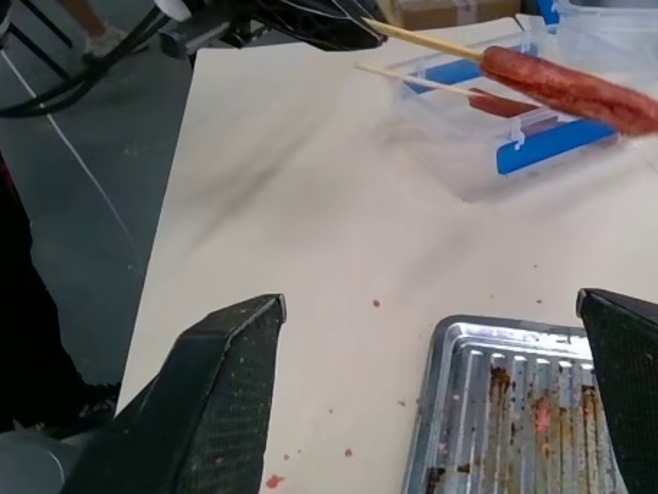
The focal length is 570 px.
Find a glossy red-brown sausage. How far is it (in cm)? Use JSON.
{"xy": [568, 91], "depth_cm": 31.4}
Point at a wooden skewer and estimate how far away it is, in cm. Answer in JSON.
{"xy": [413, 81], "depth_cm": 44.5}
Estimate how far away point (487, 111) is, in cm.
44.0
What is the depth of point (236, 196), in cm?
44.5
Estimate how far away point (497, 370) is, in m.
0.310
